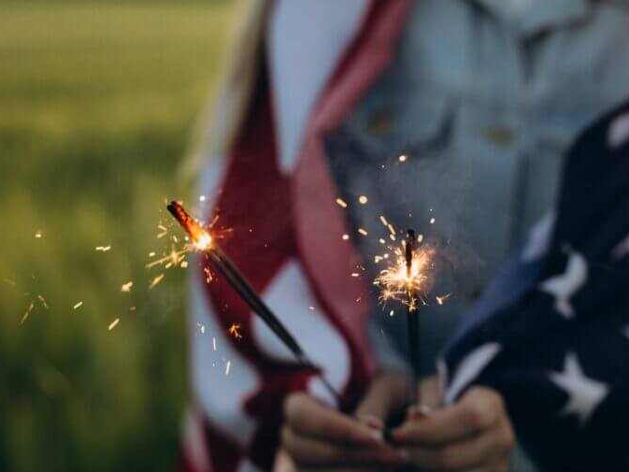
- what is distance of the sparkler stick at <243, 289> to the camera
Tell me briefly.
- About 63.7 cm from the camera.
